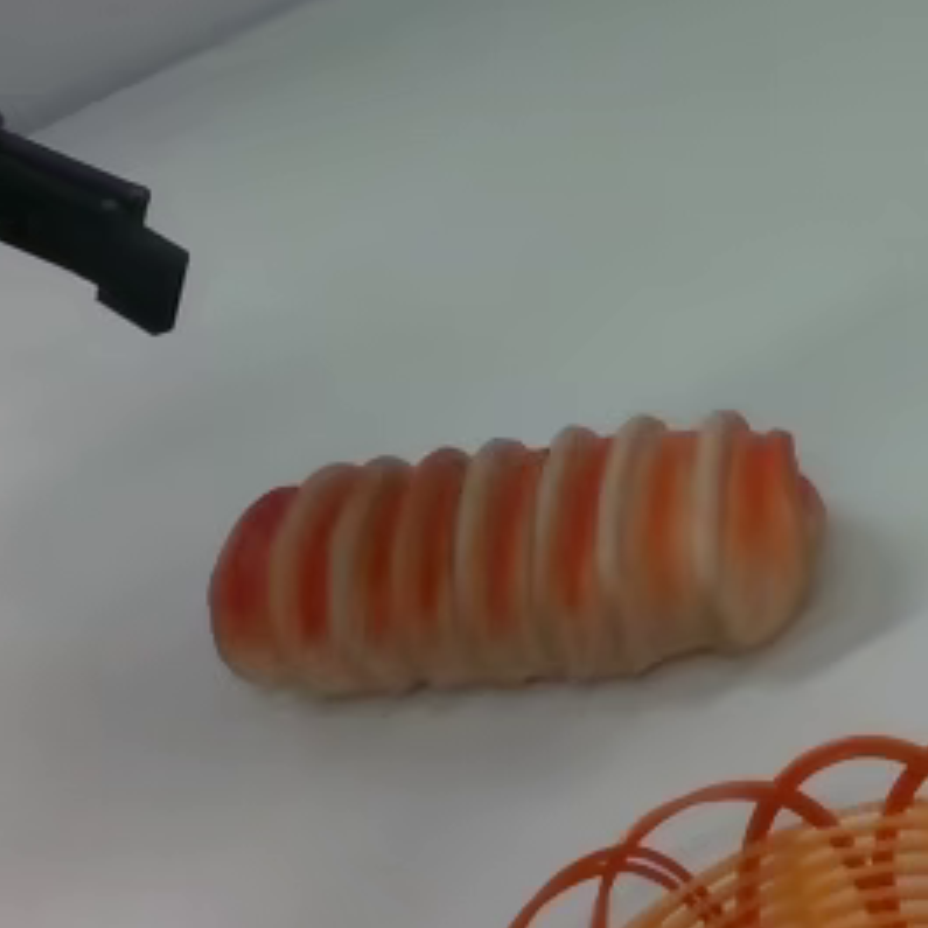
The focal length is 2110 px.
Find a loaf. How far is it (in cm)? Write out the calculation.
Pixel: (520, 555)
Endpoints: (212, 612), (825, 518)
Size in the image = sqrt((825 - 212)^2 + (612 - 518)^2) = 620 px
Real size ≈ 14.3 cm
Depth = focal length * real size / size in the image = 2110 * 14.3 / 620 = 48.7 cm
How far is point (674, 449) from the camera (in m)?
0.47
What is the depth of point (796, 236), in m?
0.62
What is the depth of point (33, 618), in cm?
56.9
